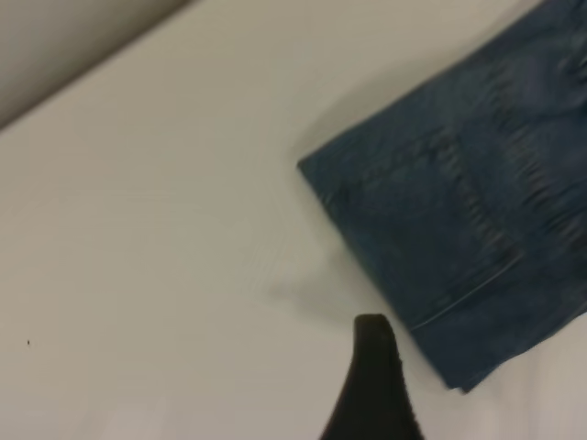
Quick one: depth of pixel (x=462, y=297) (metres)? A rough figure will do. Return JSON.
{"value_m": 0.38}
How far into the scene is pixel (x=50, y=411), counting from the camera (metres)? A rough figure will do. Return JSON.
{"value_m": 0.41}
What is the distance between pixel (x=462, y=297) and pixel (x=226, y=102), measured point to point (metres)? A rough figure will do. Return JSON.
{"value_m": 0.23}
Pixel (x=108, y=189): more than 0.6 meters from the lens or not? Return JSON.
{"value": false}
